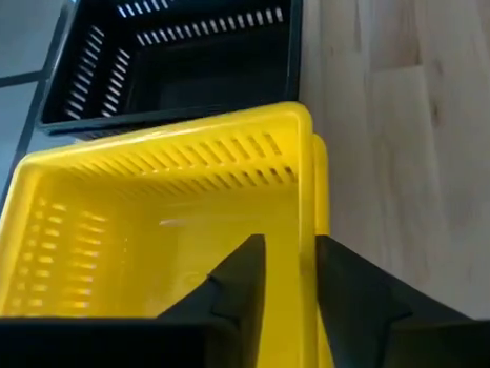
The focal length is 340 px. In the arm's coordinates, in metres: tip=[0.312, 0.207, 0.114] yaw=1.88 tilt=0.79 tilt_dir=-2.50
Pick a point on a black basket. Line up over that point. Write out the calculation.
Black basket: pixel (167, 61)
Where the gripper would land: (341, 291)
Gap right in the picture: about -0.149 m
Gap up in the picture: about 0.225 m
Picture right, in the arm's axes = (cos(yaw), sin(yaw)) = (cos(1.88), sin(1.88)) = (-0.304, 0.953)
Picture up, in the arm's axes = (-sin(yaw), cos(yaw)) = (-0.953, -0.304)
Move = gap right * picture right + gap up * picture up = -0.149 * (-0.304, 0.953) + 0.225 * (-0.953, -0.304) = (-0.169, -0.210) m
Goal = tip + move = (0.312, 0.207) + (-0.169, -0.210) = (0.143, -0.003) m
Length of the move = sqrt((-0.169)^2 + (-0.210)^2) = 0.270 m
Lined up before the move (within 0.02 m)? 0.270 >= 0.02, so no
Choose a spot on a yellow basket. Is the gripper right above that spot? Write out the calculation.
Yellow basket: pixel (134, 205)
Where the gripper would land: (341, 291)
Gap right in the picture: about -0.135 m
Gap up in the picture: about 0.060 m
Picture right, in the arm's axes = (cos(yaw), sin(yaw)) = (cos(1.88), sin(1.88)) = (-0.304, 0.953)
Picture up, in the arm's axes = (-sin(yaw), cos(yaw)) = (-0.953, -0.304)
Move = gap right * picture right + gap up * picture up = -0.135 * (-0.304, 0.953) + 0.060 * (-0.953, -0.304) = (-0.016, -0.147) m
Goal = tip + move = (0.312, 0.207) + (-0.016, -0.147) = (0.296, 0.060) m
Length of the move = sqrt((-0.016)^2 + (-0.147)^2) = 0.148 m
Lined up (within 0.02 m)? 0.148 >= 0.02, so no
